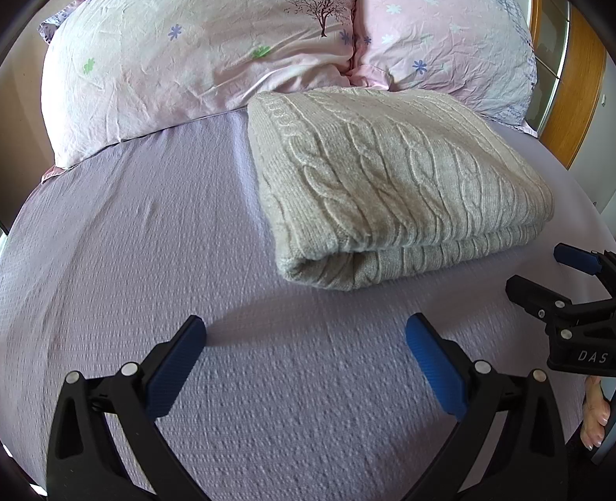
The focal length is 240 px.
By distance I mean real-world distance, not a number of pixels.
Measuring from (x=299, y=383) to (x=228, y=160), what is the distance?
7.03 inches

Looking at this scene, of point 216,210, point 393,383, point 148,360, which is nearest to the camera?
point 148,360

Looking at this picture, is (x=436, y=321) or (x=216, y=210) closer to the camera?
(x=436, y=321)

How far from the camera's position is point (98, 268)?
4.80 inches

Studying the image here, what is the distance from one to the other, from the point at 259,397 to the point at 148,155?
0.264 metres

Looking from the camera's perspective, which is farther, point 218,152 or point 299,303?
point 218,152

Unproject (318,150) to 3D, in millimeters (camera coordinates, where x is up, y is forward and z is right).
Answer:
(45, 103, 5)

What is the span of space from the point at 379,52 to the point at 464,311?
359 mm

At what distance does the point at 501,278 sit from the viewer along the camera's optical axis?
12.5 cm

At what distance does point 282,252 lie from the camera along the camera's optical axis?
9.4cm

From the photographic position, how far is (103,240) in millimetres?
139

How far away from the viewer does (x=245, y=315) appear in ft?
0.372

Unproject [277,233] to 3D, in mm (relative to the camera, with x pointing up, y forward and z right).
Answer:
(7, 98, -12)

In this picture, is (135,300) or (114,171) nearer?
(135,300)

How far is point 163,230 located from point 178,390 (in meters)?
0.111

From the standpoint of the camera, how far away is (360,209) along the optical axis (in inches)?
3.70

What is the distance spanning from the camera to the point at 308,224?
0.091 meters

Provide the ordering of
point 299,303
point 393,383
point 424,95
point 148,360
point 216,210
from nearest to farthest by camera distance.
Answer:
point 148,360
point 393,383
point 299,303
point 216,210
point 424,95

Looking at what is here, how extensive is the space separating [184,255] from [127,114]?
0.826 ft

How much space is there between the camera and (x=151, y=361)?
0.068 m

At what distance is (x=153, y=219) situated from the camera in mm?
150

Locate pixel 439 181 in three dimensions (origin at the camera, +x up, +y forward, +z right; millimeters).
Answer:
(36, 109, 69)

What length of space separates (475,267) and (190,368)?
17.2 cm
